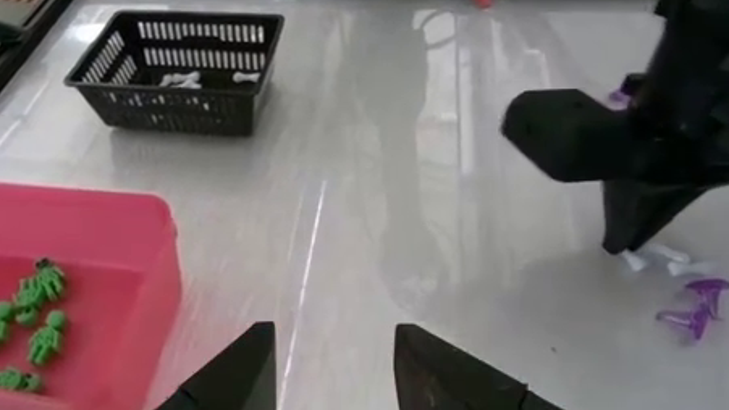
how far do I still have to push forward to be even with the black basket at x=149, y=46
41.8 centimeters
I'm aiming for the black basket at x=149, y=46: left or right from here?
left
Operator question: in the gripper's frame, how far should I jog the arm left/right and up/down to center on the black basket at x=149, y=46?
left 14.0 centimeters, then up 7.3 centimeters
